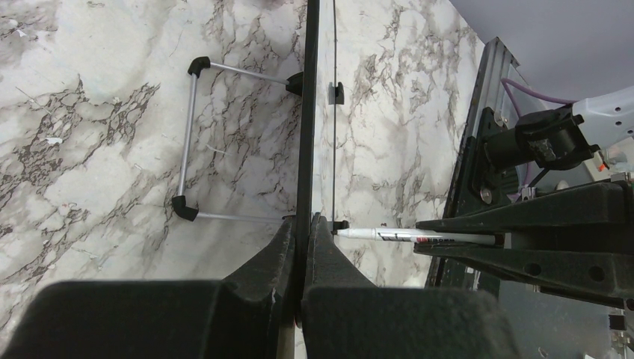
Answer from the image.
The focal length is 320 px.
Range to the surface at x=532, y=334, in meters? Reply in plain English.

Depth: 0.520m.

Range to the board near x=306, y=112, in meters? Reply in plain English.

Depth: 0.133m.

Range to the surface at x=573, y=273, in meters? Reply in plain English.

Depth: 0.176m.

Range to the surface at x=394, y=88, in meters? Reply in plain English.

Depth: 0.477m.

Range to the surface at x=276, y=42, in meters? Reply in plain English.

Depth: 0.374m.

